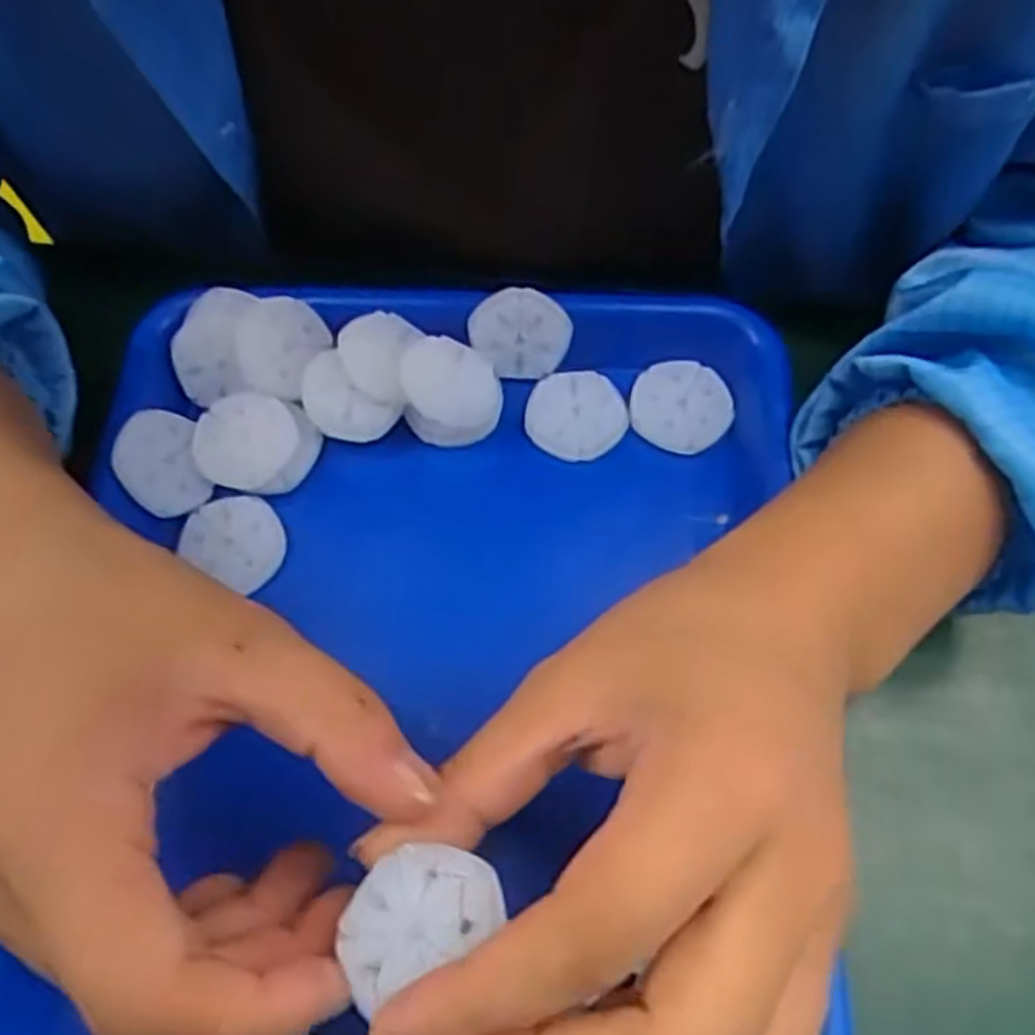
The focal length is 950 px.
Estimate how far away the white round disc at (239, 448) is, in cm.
35.5
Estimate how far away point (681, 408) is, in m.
0.360
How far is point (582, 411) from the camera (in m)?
0.360
